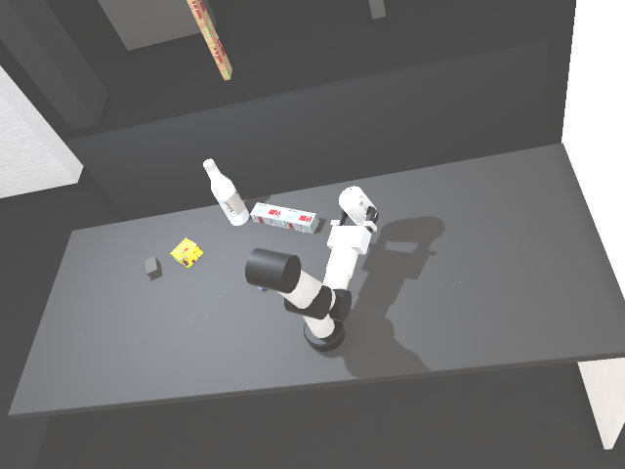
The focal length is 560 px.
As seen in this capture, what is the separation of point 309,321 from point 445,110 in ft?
2.892

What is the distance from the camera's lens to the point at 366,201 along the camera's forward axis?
1352 mm

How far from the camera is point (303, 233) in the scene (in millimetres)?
1543

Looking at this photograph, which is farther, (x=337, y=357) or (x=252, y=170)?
(x=252, y=170)

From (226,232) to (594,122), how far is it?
98.4 cm

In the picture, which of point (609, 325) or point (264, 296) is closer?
point (609, 325)

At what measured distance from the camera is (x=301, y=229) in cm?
153.6

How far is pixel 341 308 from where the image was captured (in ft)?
4.107

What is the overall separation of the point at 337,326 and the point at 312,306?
0.157 meters

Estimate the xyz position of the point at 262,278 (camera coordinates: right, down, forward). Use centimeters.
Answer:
(-9.2, 8.1, 102.2)

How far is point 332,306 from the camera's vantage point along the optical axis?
1245 millimetres

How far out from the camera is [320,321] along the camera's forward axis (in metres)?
1.235

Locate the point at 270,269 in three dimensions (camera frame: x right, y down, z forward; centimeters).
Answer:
(-7.7, 6.3, 101.2)

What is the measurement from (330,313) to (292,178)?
83.5cm

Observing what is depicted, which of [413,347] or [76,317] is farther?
[76,317]

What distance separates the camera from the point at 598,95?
1151mm

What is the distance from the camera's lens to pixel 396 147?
1867mm
